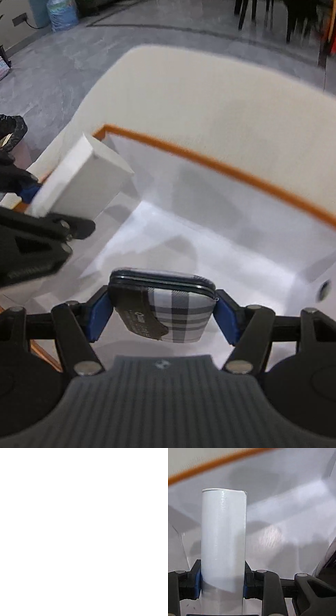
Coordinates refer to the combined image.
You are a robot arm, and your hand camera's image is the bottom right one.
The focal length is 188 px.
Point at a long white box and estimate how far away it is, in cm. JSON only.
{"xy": [223, 537], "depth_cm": 11.3}
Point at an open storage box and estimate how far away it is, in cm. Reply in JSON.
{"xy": [236, 455], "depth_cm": 20.2}
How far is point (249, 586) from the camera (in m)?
0.10
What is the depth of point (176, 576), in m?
0.10
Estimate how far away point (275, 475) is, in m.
0.25
